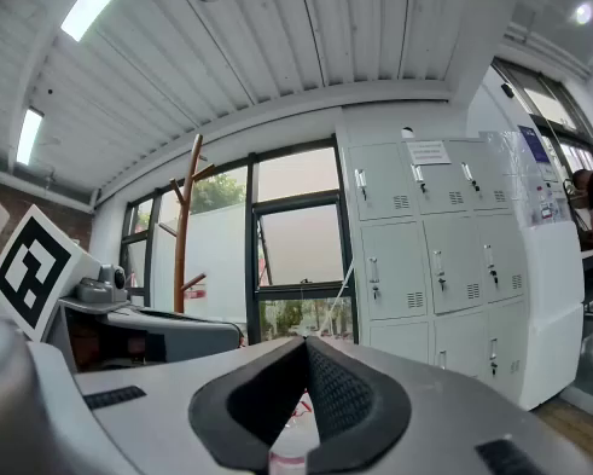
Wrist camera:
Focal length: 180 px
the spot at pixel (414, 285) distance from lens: 0.67 m
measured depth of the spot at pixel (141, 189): 2.37 m
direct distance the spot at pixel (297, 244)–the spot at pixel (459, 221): 1.32 m
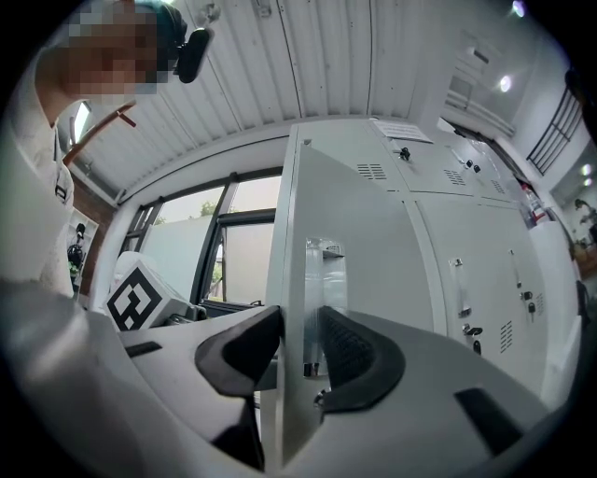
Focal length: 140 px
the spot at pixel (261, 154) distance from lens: 1.43 m
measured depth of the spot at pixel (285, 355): 0.09 m
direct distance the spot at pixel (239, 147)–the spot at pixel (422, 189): 1.72 m
